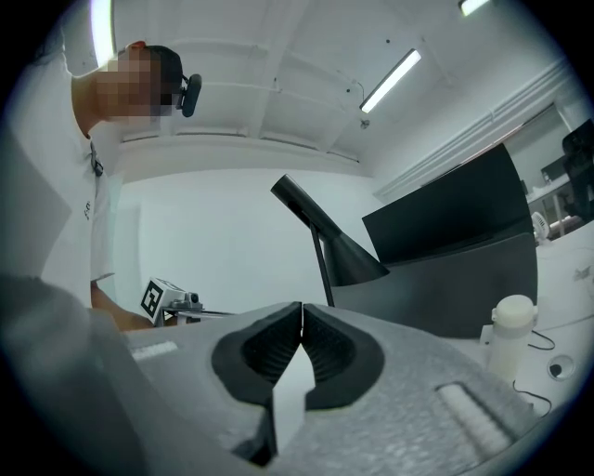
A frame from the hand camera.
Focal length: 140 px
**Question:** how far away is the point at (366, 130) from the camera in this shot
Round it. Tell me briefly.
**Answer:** From the lens, the point at (366, 130) is about 256 cm away.

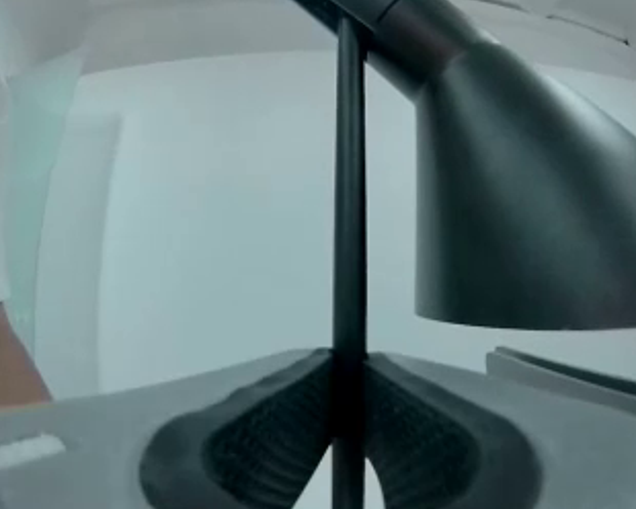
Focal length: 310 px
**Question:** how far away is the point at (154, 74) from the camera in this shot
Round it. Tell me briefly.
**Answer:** From the lens, the point at (154, 74) is about 160 cm away.

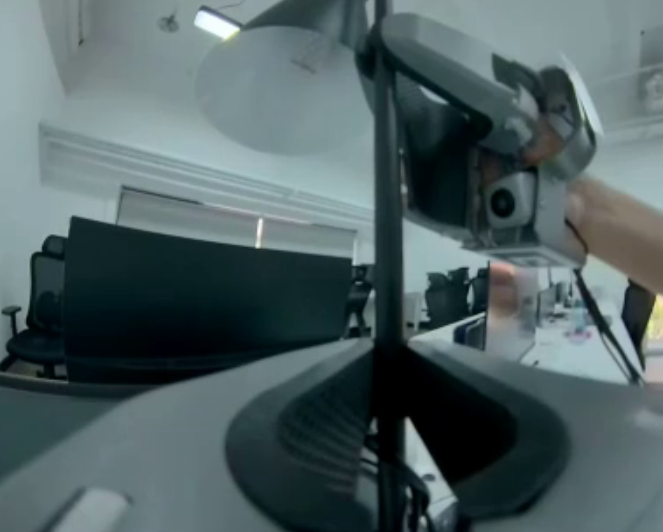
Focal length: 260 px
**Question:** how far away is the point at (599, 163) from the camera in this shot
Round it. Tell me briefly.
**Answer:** From the lens, the point at (599, 163) is about 228 cm away.

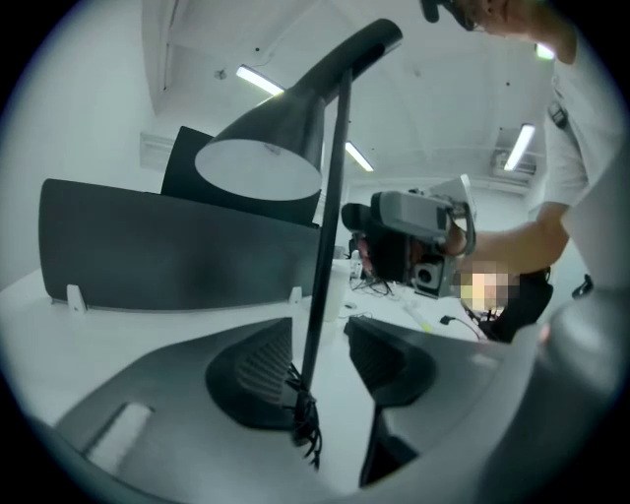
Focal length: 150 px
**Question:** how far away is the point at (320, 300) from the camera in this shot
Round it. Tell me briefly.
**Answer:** From the lens, the point at (320, 300) is about 10 cm away.

